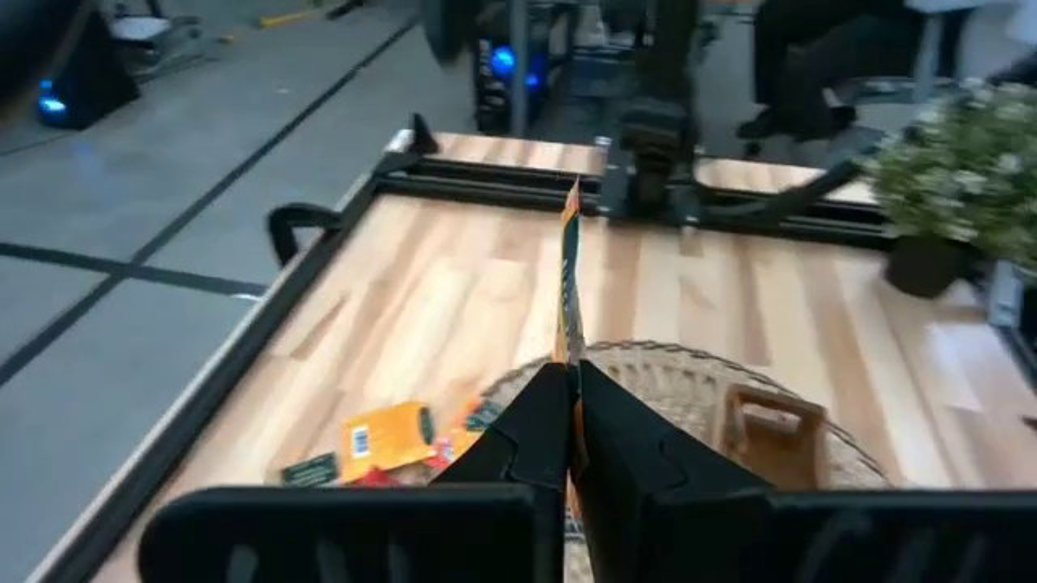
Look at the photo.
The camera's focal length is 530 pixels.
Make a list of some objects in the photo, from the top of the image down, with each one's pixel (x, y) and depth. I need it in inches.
- black computer tower: [563, 47], 102.3 in
- black computer tower: [93, 81], 106.5 in
- potted plant: [963, 180], 17.7 in
- wicker basket: [681, 384], 19.0 in
- brown wooden box: [780, 438], 16.2 in
- red packet: [451, 447], 16.7 in
- red packet: [376, 476], 16.2 in

